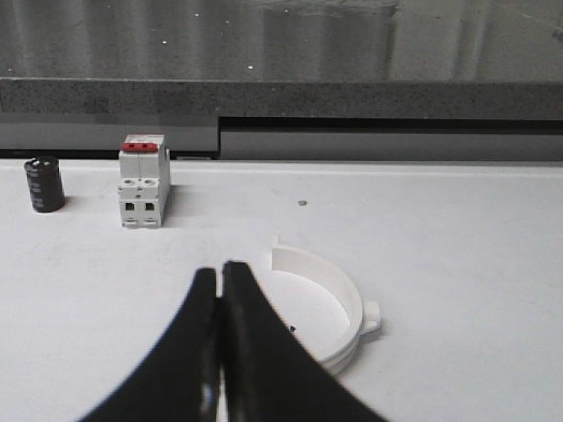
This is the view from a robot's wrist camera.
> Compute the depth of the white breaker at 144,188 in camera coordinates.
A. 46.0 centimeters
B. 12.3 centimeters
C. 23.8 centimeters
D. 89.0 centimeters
A. 46.0 centimeters
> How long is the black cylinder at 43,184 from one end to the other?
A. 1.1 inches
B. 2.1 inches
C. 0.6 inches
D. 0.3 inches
B. 2.1 inches
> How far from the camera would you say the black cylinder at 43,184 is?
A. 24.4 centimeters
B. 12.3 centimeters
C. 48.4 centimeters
C. 48.4 centimeters
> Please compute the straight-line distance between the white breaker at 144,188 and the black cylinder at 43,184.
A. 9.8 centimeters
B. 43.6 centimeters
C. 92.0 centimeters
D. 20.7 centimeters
A. 9.8 centimeters
